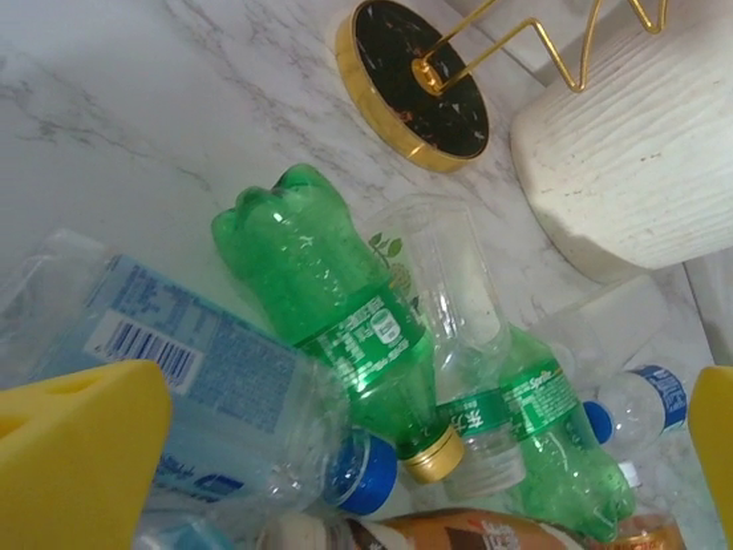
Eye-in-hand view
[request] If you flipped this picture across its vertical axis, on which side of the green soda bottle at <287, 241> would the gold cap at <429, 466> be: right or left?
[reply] left
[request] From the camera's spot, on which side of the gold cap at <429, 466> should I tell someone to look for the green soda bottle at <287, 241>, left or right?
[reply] left
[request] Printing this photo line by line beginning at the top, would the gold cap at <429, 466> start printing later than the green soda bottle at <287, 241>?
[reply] yes
